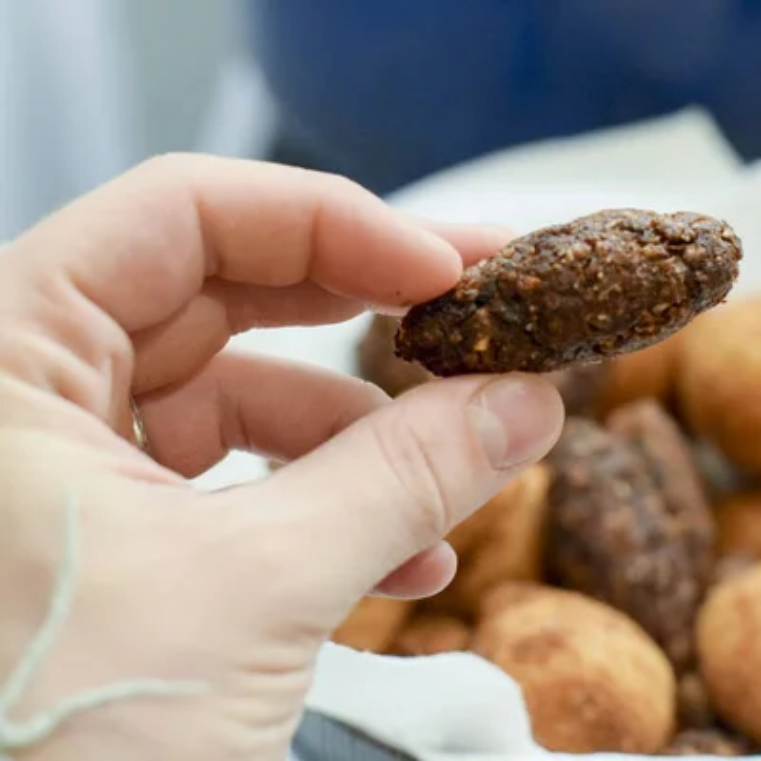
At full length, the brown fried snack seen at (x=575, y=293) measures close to 0.061 metres.
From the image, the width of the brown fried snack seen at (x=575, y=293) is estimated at 0.023 metres.
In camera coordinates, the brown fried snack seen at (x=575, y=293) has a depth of 0.359 metres.
